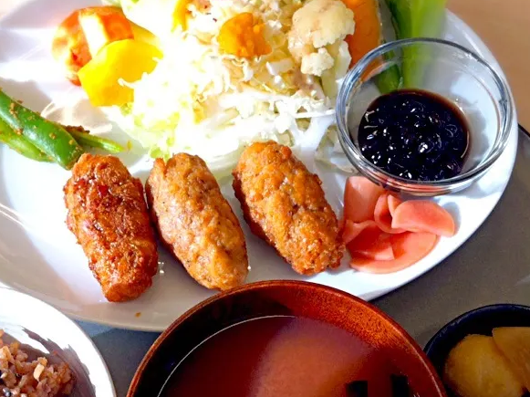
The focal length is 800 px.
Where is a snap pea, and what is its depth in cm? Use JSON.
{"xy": [30, 123], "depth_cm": 35.9}
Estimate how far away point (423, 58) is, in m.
0.359
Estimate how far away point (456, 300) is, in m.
0.328
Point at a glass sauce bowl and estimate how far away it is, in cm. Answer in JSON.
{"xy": [443, 82], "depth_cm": 36.4}
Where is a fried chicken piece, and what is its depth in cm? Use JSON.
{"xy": [112, 225], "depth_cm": 32.7}
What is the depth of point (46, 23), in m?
0.373
